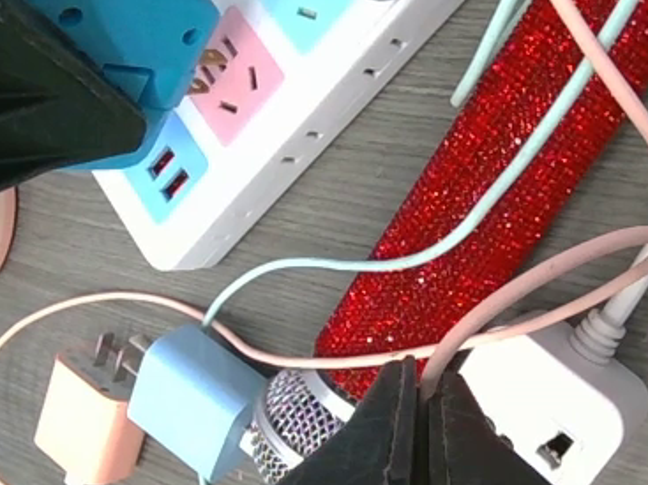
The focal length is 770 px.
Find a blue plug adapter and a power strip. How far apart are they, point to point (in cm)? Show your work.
Blue plug adapter: pixel (198, 385), depth: about 27.1 cm
Power strip: pixel (311, 44), depth: about 23.5 cm
Gap in the image plane: about 11.9 cm
Depth gap = 27.1 - 23.5 = 3.6 cm
Straight-line distance = sqrt(gap in the image plane^2 + depth gap^2) = sqrt(11.9^2 + 3.6^2) = 12.4 cm
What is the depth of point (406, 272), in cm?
22.2
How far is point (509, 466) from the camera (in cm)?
9.5
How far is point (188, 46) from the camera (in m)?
0.216
